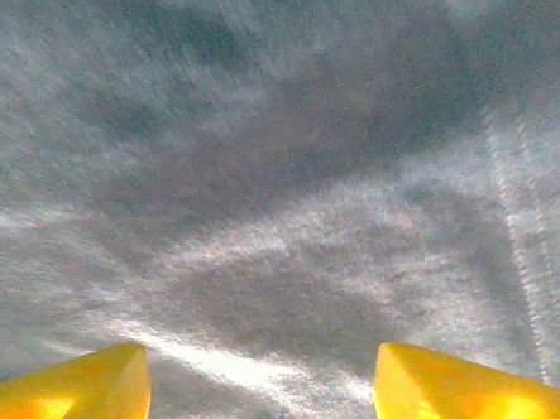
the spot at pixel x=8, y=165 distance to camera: 11 cm
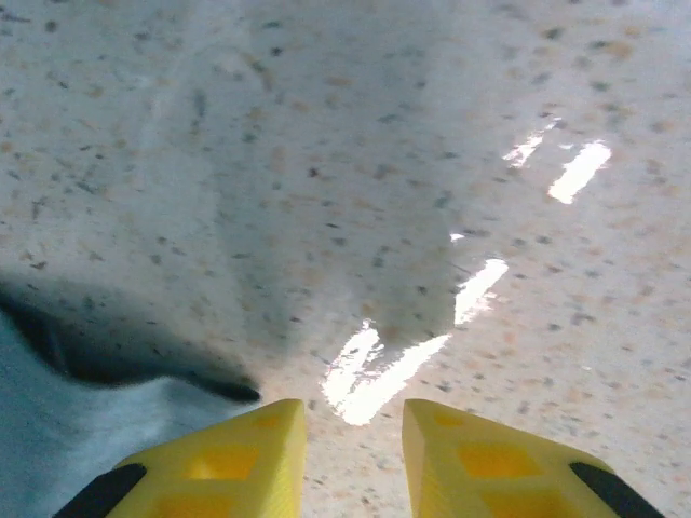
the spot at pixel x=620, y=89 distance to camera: 8 cm
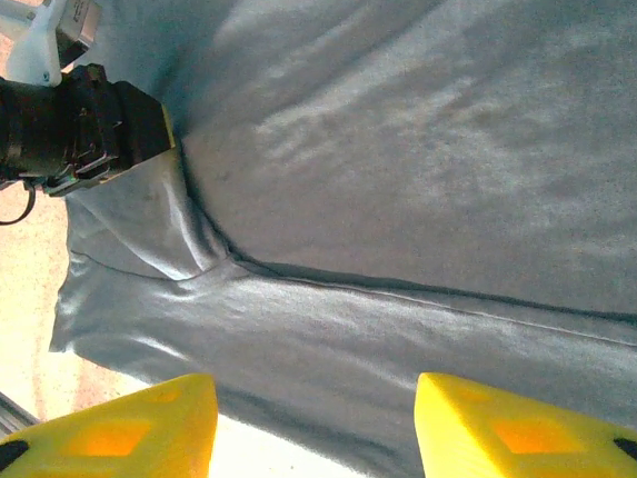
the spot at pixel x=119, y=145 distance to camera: 29 cm
